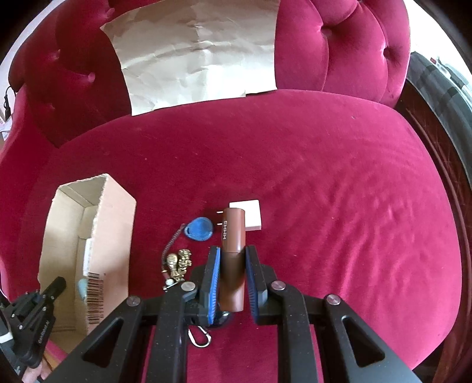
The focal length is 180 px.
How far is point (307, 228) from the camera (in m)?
0.190
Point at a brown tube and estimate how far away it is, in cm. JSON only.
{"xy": [232, 269], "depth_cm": 11.3}
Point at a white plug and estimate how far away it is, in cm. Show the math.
Pixel: (251, 208)
Edge pixels: (243, 201), (247, 231)
Span in the image = √((247 - 243)² + (231 - 201)²) = 30 px
Actual span ≈ 3.0 cm
Depth = focal length · actual span / span in the image = 180 · 3.0 / 30 = 18.0 cm
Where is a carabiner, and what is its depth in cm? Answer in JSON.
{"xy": [209, 337], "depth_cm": 15.1}
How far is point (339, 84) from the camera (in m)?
0.290
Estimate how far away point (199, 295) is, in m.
0.074
